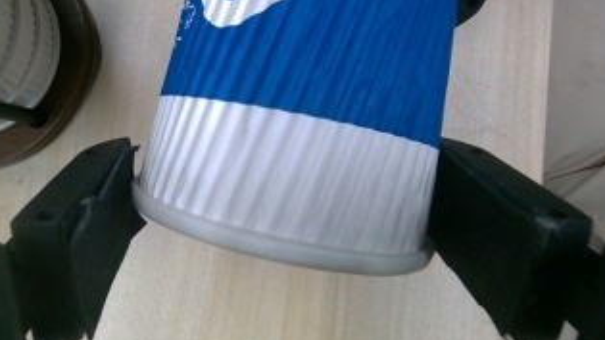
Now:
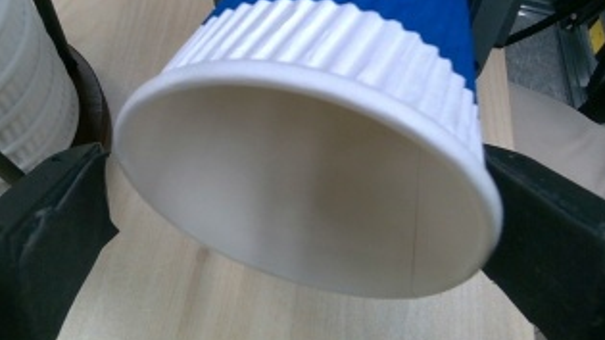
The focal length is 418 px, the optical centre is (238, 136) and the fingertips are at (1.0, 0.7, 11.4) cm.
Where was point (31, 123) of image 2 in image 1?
[28, 70]
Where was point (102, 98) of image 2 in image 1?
[81, 5]
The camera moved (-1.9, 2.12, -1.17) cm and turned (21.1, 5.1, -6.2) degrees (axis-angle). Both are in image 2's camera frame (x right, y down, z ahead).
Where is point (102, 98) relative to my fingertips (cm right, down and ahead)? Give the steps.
Same point in image 1: (81, 5)
Lens distortion: small
Corrected for the turn = (81, 5) rotated by (-21.1, -5.1, 6.2) degrees = (53, 143)
Disparity in x = 53 - 102 = -49 px
Pixels from centre = 53 - 238 = -185 px
Depth = (focal length × move right - pixels from centre × move ahead) / disparity = (418 × (-1.9) - (-185) × (-1.17)) / (-49) = (-794.2 - 216.45) / (-49) = -1010.65 / (-49) = 20.6 cm
Right of the camera = (x - centre x) × depth / focal length = (102 - 238) × 20.6 / 418 = -6.7 cm
Down from the camera = (y - centre y) × depth / focal length = (98 - 136) × 20.6 / 418 = -1.9 cm
Offset = (right, down, depth) - fingertips = (-6.7, -1.9, 20.6) - (1.0, 0.7, 11.4) = (-7.7, -2.6, 9.2) cm
Is that point where the fingertips would close? no
